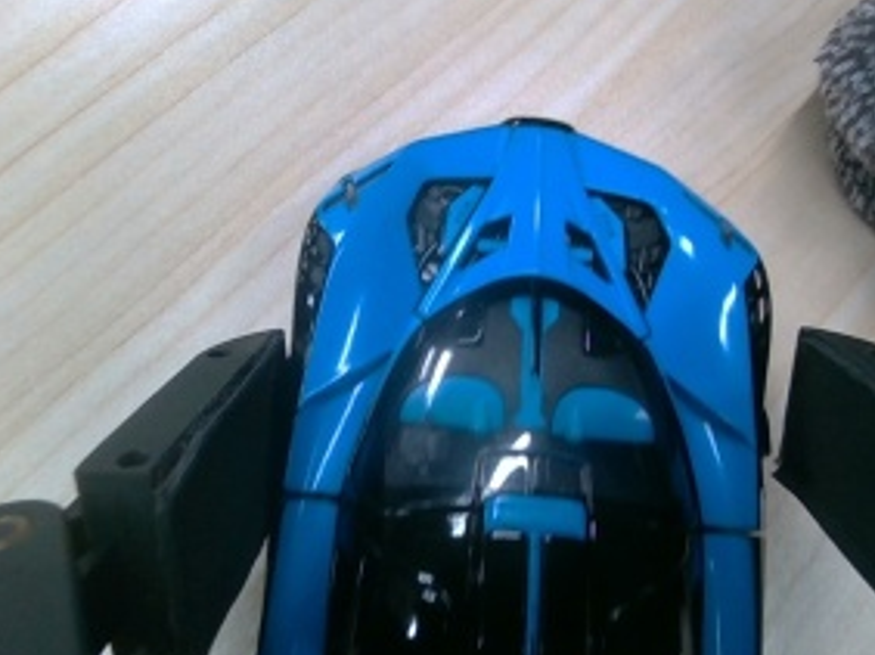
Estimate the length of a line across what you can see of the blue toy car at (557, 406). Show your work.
Real span ≈ 5.6 cm
Endpoints: (299, 406), (758, 406)
Span in the image = 758 − 299 = 459 px
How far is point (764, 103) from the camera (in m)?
0.132
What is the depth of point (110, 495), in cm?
5.9
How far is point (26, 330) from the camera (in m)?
0.112
